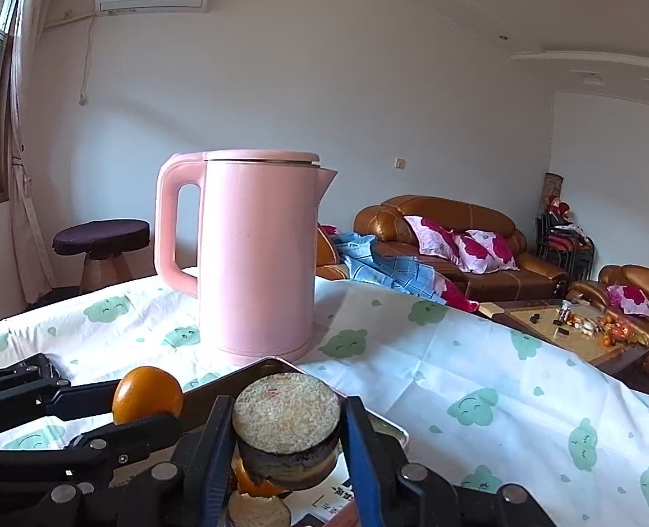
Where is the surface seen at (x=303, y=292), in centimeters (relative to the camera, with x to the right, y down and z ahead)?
(-2.3, 3.1, 37.1)

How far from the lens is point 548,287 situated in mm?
2725

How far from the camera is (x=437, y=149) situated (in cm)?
301.2

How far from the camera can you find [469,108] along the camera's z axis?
305.0cm

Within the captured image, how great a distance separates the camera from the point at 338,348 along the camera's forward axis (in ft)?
1.344

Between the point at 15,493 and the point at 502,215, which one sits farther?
the point at 502,215

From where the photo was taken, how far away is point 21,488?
0.061m

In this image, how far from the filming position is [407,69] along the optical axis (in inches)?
105.44

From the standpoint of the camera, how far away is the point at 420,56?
2691mm

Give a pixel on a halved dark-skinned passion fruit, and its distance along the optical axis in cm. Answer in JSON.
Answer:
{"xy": [286, 430], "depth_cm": 9.6}

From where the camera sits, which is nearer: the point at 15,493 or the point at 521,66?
the point at 15,493

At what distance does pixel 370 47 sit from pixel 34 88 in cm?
257.1

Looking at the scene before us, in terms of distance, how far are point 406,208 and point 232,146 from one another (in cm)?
141.7

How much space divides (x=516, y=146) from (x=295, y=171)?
13.435ft

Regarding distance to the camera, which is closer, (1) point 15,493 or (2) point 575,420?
(1) point 15,493

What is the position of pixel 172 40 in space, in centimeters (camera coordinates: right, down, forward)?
(-98.3, -162.7, 188.7)

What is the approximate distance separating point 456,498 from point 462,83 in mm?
3731

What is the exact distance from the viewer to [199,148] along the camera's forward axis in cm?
220.2
